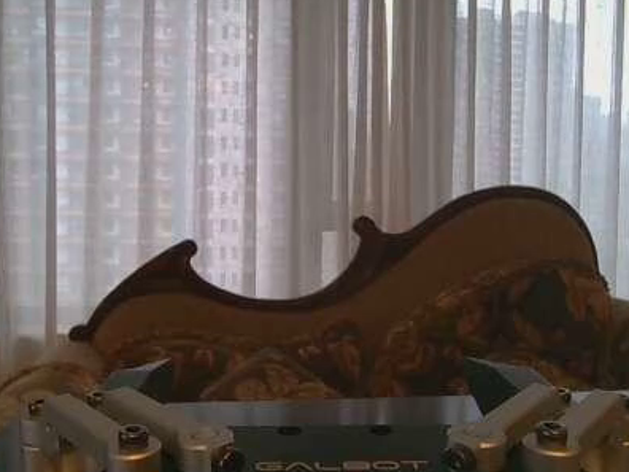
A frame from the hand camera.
> From where this photo was taken, how far away is pixel (478,199)?
2.00 meters.
> Let me know whether pixel (189,21) is farther from the camera than 4.3 meters.
No.
> Which is nearer to us in this shot, pixel (383,5) or pixel (586,313)?
Pixel (586,313).
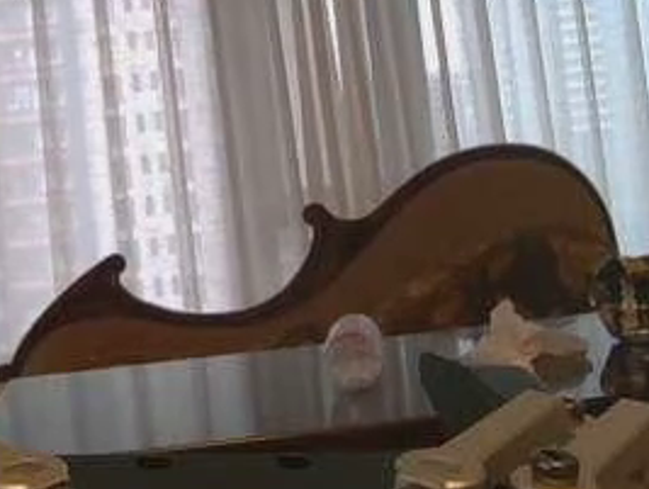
> From where this photo was taken, how far away is pixel (200,336)?
2.48 meters.
> Let me know whether pixel (210,388) is farther from the camera than 0.5 meters.
Yes.
> Which is nearer to us in this shot, pixel (438,83) or pixel (319,242)?
Pixel (319,242).
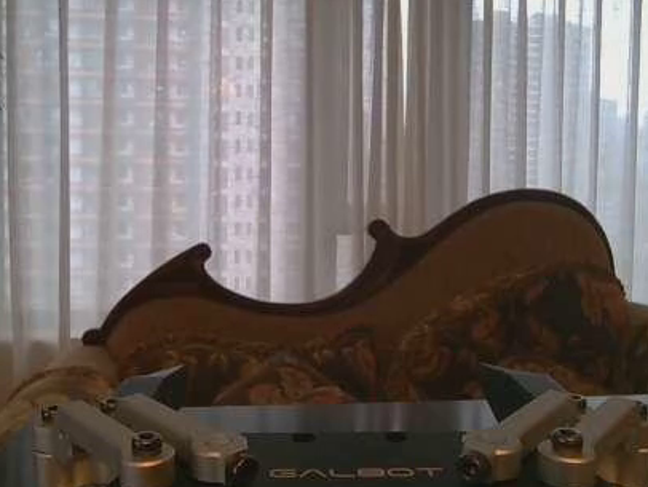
> From where this photo was taken, how far away is pixel (216,233)?
2.45 meters.
> Let me know whether pixel (256,3) is farther from the camera than 1 meter.
Yes.
> Which is nearer to us in this shot, pixel (37,146) or pixel (592,144)?
Pixel (37,146).
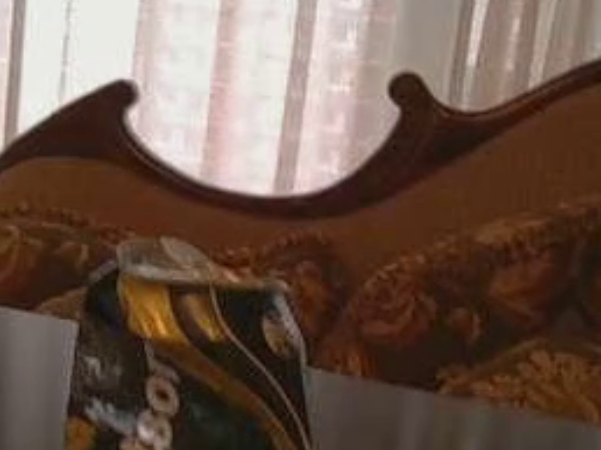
> From where this photo was taken, how far away is pixel (457,101)?
2.20 meters.
> Let me know whether pixel (413,355) is farther from the camera than 0.7 meters.
Yes.
> Which is nearer to us in this shot, pixel (75,213) or pixel (38,24)?
Pixel (75,213).
